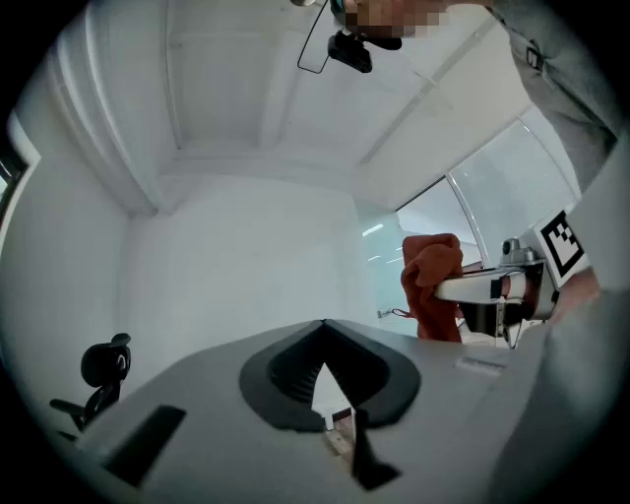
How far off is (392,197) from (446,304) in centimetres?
261.7

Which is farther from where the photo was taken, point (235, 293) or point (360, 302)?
point (360, 302)

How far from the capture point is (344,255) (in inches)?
60.37

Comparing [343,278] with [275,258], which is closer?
[275,258]

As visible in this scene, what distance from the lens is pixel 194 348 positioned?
819mm

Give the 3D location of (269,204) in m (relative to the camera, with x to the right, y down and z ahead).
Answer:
(-0.483, -0.474, 1.443)

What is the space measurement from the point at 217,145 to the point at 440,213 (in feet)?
10.617

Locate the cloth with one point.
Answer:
[431,285]

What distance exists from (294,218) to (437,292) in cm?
146.0

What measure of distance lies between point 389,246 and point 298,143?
2.016 m

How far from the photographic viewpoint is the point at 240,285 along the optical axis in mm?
1107

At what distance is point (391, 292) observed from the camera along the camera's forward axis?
157.9cm

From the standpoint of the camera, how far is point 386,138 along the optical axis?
1.958m

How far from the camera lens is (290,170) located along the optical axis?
5.711 ft

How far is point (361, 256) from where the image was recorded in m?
1.608

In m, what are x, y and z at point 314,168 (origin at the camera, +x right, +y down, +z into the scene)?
(-0.028, -1.131, 1.899)

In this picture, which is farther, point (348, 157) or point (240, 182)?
point (348, 157)

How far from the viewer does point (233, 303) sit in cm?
104.3
